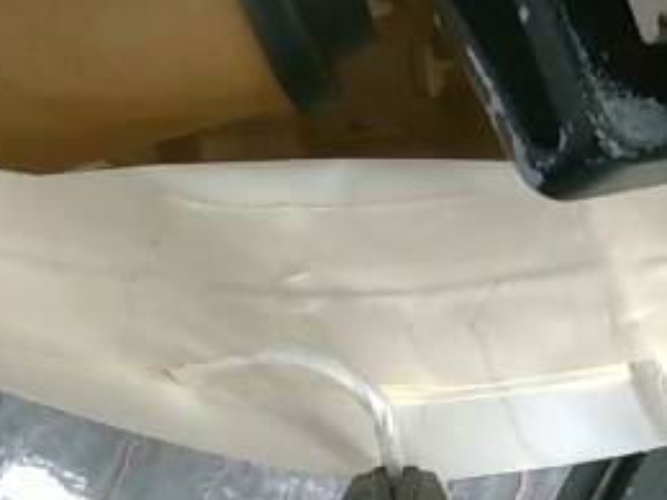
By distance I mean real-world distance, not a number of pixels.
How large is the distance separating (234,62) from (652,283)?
0.271 feet

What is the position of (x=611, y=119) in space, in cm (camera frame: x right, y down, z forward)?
(2.2, -1.0, 7.9)

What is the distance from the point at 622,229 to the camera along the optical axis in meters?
0.17

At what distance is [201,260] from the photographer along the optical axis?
6.63 inches

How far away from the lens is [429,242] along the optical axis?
175 mm

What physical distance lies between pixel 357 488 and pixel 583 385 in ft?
0.17

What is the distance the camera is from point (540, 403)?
0.550 feet

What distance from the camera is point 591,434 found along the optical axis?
0.556ft

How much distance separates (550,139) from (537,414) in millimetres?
93

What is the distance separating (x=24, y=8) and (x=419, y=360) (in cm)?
9.2

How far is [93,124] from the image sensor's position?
0.19 metres

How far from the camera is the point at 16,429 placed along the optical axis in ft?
1.19

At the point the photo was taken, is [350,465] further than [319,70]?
No

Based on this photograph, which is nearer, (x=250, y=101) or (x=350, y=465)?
(x=350, y=465)

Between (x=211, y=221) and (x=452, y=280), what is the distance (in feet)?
0.14

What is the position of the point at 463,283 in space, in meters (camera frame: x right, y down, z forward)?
(0.022, 0.006, 0.171)

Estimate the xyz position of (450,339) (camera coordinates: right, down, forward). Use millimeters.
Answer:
(20, 15, 167)

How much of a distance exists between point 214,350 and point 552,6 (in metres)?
0.10

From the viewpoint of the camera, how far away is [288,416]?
165 mm

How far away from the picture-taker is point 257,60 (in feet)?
0.60
